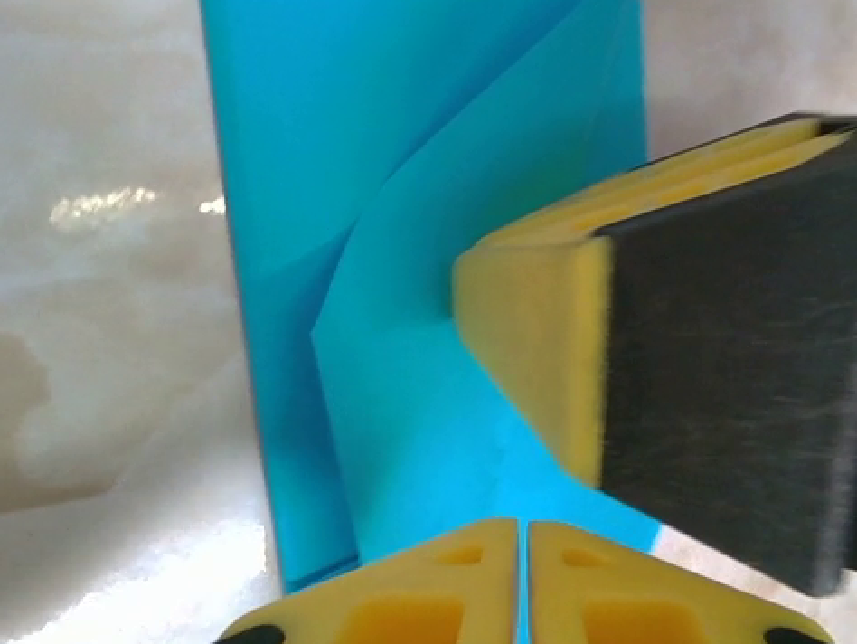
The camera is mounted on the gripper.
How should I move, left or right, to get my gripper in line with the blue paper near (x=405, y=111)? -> Left
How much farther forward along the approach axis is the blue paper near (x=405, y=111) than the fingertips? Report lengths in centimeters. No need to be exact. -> About 5 centimeters
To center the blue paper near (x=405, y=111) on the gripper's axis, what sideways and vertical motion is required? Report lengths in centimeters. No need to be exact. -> 2 centimeters left / 5 centimeters up
